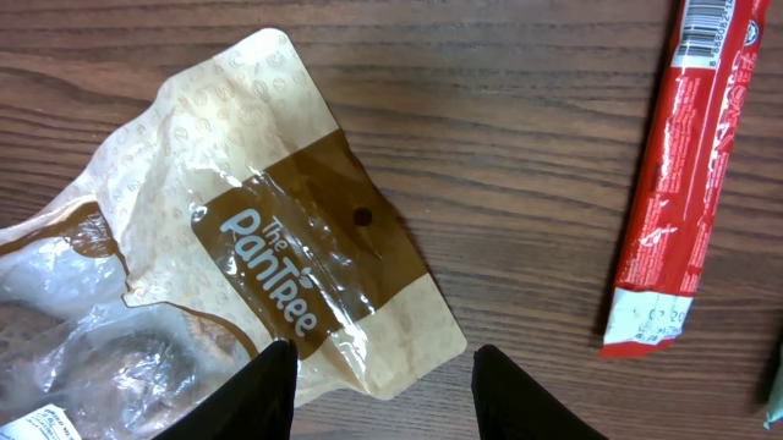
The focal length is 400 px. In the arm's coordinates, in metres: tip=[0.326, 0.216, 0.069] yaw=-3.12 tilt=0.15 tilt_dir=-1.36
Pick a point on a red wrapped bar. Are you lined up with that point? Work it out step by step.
Red wrapped bar: pixel (680, 183)
Where the gripper would land: (393, 255)
Error right in the picture: about 0.103 m
Error up in the picture: about 0.033 m
Picture right, in the arm's axes = (cos(yaw), sin(yaw)) = (cos(-3.12), sin(-3.12)) = (-1.000, -0.022)
Picture up, in the arm's axes = (-sin(yaw), cos(yaw)) = (0.022, -1.000)
Move = error right * picture right + error up * picture up = 0.103 * (-1.000, -0.022) + 0.033 * (0.022, -1.000) = (-0.102, -0.035) m
Target = tip + move = (0.326, 0.216) + (-0.102, -0.035) = (0.224, 0.181) m
Length of the move = sqrt((-0.102)^2 + (-0.035)^2) = 0.108 m
Lined up (within 0.02 m)? 0.108 >= 0.02, so no
